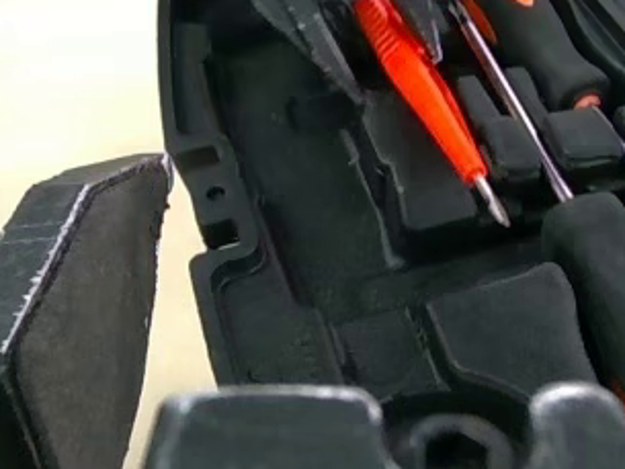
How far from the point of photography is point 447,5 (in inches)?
10.60

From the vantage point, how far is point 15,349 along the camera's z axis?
6.2 cm

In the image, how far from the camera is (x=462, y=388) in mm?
179

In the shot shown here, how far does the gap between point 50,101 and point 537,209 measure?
0.171 m

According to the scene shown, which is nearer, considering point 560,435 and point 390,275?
point 560,435

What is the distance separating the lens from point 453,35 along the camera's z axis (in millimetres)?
261

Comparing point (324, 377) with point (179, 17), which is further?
point (179, 17)

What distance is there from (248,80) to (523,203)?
102 mm

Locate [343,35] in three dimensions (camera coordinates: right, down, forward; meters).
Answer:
(0.010, -0.064, 0.255)

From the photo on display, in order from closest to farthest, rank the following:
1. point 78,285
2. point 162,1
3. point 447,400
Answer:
point 78,285 → point 447,400 → point 162,1

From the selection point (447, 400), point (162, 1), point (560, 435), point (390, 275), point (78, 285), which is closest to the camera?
point (560, 435)

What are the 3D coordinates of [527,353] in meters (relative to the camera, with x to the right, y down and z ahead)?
(0.048, 0.026, 0.179)

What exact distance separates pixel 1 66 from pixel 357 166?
0.484 feet

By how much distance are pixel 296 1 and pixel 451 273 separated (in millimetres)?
94

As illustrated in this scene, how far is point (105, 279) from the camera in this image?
79 millimetres

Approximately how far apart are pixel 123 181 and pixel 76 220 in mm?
13

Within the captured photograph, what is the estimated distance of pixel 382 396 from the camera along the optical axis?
0.600 ft

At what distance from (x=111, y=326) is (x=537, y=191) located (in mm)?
160

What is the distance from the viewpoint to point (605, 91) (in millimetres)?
235

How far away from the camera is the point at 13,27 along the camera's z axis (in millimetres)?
315

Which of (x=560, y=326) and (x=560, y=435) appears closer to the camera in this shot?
(x=560, y=435)

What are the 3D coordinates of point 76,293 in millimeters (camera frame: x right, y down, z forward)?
(-20, 5, 72)

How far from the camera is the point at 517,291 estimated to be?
0.621ft
